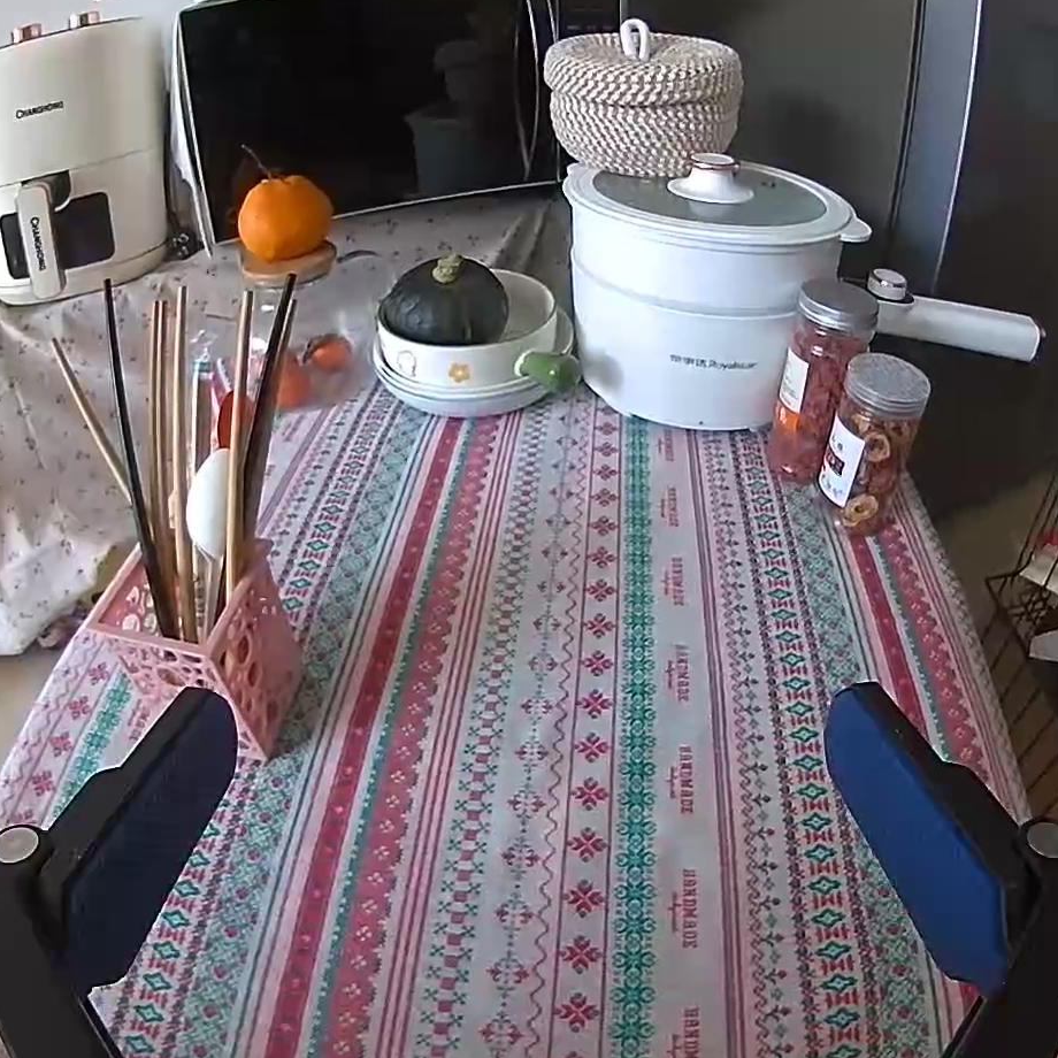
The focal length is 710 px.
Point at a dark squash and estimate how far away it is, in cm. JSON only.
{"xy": [449, 300], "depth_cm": 54.1}
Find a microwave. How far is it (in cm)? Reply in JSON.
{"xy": [391, 82], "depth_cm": 59.1}
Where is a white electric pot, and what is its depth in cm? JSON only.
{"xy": [691, 269], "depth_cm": 45.9}
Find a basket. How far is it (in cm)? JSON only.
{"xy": [634, 98], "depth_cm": 46.7}
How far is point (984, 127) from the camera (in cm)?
49.3
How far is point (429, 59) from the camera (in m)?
0.591
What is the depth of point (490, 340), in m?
0.562
